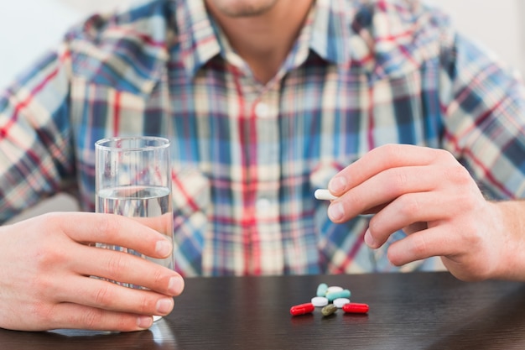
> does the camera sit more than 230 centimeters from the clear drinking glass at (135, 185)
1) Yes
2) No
2)
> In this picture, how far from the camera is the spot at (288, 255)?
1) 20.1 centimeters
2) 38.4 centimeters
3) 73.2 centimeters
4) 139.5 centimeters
4)
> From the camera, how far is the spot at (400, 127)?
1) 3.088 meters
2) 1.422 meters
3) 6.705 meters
2)
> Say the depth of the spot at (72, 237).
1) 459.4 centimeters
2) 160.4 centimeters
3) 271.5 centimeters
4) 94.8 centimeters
4)
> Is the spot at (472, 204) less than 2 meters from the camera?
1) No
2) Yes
2)
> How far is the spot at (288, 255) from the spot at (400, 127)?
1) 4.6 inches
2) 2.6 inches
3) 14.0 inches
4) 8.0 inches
4)
